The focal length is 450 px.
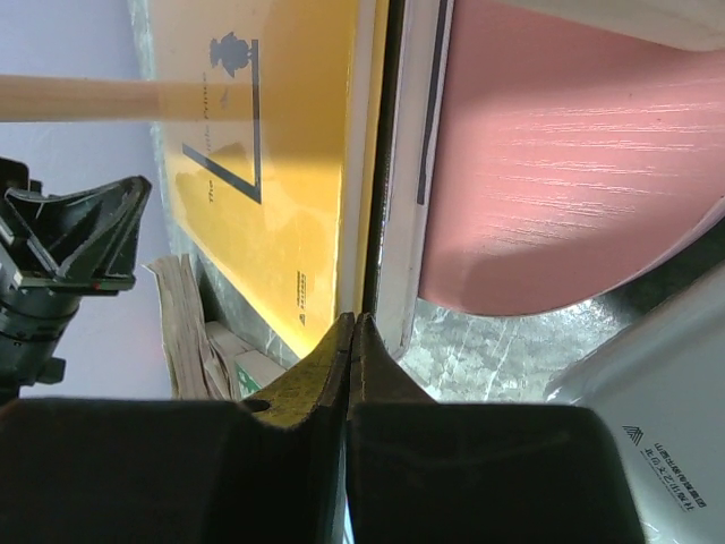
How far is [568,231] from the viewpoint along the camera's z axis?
115 mm

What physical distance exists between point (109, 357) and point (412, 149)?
699mm

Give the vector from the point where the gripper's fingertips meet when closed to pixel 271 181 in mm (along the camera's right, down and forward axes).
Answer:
(-32, -52, 19)

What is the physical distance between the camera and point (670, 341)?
0.10 metres

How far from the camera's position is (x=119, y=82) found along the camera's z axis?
0.32 m

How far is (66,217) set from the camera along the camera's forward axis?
322 millimetres

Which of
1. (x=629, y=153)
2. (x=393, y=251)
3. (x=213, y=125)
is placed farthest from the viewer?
(x=213, y=125)

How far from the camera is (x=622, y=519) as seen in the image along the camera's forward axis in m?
0.03

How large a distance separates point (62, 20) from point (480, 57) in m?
0.68

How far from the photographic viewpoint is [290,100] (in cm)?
14.6

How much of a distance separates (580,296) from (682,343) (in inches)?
0.96

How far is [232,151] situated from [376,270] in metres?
0.10

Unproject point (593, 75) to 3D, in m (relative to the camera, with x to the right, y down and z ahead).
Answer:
(0.051, -0.045, 0.102)

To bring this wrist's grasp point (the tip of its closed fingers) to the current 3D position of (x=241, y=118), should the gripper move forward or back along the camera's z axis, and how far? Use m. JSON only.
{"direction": "forward", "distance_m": 0.031}

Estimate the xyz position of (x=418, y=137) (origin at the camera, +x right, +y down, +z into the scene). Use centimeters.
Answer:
(1.5, -4.1, 13.7)

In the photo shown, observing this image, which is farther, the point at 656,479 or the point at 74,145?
the point at 74,145

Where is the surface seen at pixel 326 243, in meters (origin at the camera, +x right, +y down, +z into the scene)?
(-0.014, -0.009, 0.142)

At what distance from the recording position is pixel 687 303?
100mm

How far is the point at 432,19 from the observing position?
0.408 feet

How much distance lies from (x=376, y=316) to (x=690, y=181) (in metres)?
0.09

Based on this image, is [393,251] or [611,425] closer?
[611,425]

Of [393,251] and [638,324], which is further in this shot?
[393,251]

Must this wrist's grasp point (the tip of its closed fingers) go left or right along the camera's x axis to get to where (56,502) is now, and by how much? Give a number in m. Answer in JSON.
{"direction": "left", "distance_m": 0.016}

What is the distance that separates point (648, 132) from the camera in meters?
0.10

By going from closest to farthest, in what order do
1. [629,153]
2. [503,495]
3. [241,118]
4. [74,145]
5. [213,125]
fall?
[503,495]
[629,153]
[241,118]
[213,125]
[74,145]

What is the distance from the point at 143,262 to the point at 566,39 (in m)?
0.69

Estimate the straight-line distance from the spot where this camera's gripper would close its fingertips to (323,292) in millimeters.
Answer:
15
